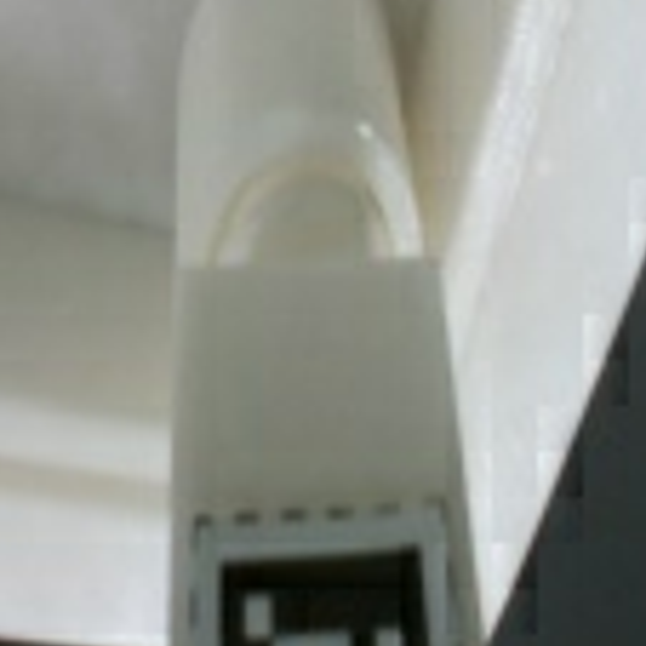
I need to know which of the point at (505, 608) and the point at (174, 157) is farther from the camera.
the point at (505, 608)
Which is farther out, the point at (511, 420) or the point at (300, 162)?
the point at (511, 420)
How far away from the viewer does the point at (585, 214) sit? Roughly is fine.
12 cm
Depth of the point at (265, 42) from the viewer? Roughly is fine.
12 cm
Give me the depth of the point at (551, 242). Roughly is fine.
13 cm
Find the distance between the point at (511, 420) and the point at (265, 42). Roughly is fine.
5 cm
